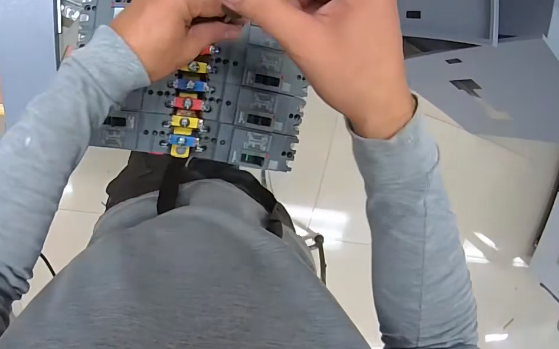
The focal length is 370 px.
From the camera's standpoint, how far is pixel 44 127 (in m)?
0.23

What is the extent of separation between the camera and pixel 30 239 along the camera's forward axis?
237 mm

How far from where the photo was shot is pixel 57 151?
0.24 metres

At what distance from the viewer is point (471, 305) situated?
262 millimetres

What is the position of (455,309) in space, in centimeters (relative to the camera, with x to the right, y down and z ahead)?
(14.9, 10.1, 25.8)

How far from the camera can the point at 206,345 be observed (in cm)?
19.8

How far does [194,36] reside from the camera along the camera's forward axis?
280 millimetres

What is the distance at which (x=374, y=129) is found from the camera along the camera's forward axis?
21.6 centimetres

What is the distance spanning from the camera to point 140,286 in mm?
230

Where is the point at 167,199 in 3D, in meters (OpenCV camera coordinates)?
(-0.134, 0.029, 0.424)

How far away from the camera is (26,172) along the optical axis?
0.729 feet
